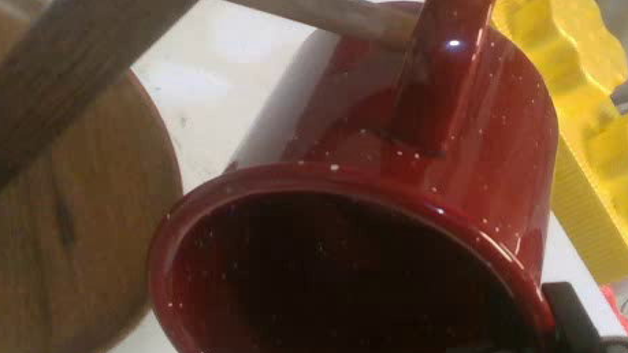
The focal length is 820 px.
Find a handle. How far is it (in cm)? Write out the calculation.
Location: (454, 17)
Edge pixels: (414, 38), (478, 57)
Apparent size = √((478 - 414)² + (57 - 38)²) = 67 px
True size ≈ 1.3 cm
Distance from the camera = focal length · true size / apparent size = 820 · 1.3 / 67 = 15.9 cm
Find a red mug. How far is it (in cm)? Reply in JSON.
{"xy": [357, 236], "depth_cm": 23.5}
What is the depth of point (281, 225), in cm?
22.8
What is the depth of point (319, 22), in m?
0.191
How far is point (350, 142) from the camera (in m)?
0.160
